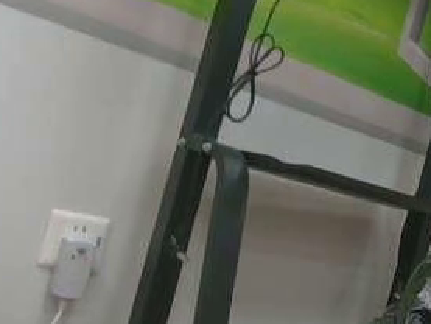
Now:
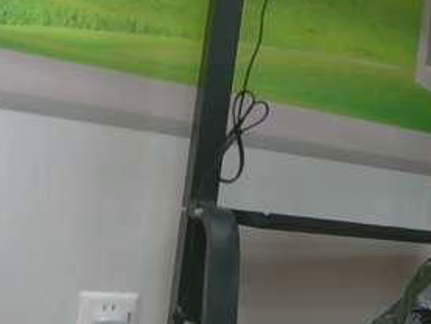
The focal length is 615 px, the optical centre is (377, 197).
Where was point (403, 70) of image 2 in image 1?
[388, 41]
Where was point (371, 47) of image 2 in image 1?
[364, 11]
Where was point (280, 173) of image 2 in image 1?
[264, 120]
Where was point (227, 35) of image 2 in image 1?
out of view
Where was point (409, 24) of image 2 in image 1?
out of view
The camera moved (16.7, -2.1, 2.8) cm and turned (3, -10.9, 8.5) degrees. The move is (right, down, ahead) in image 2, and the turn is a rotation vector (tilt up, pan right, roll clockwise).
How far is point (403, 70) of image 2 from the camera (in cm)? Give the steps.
Match in image 1: (388, 41)
Lens distortion: small
With the camera's turn undone = (388, 41) rotated by (-3, 10.9, -8.5) degrees = (484, 64)
Parallax in x = 484 - 403 = 81 px
Pixels from centre = 484 - 377 = 107 px
Depth = (focal length · move right - pixels from centre · move ahead) / parallax = (615 · 16.7 - 107 · 2.8) / 81 = (10270.5 - 299.6) / 81 = 9970.9 / 81 = 123.1 cm
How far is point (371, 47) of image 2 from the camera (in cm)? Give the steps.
Match in image 1: (364, 11)
Lens distortion: small
With the camera's turn undone = (364, 11) rotated by (-3, 10.9, -8.5) degrees = (456, 39)
Parallax in x = 456 - 371 = 85 px
Pixels from centre = 456 - 377 = 79 px
Depth = (focal length · move right - pixels from centre · move ahead) / parallax = (615 · 16.7 - 79 · 2.8) / 85 = (10270.5 - 221.2) / 85 = 10049.3 / 85 = 118.2 cm
